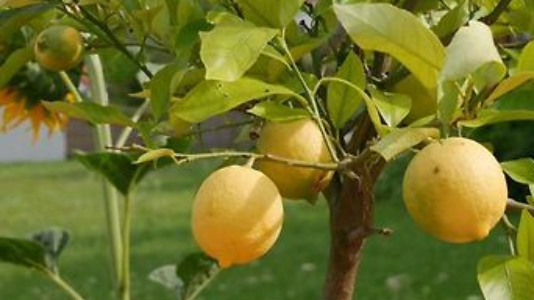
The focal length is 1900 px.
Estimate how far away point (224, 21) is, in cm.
125.3
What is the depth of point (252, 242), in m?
1.29
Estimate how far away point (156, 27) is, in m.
1.49
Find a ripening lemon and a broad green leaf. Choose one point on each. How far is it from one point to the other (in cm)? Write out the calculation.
Ripening lemon: at (455, 189), depth ≈ 120.2 cm
Broad green leaf: at (224, 97), depth ≈ 124.5 cm
Difference in the image plane ≈ 16.0 cm
Depth difference = 124.5 − 120.2 = 4.3 cm
Total distance = √(difference in the image plane² + depth difference²) = √(16.0² + 4.3²) = 16.6 cm
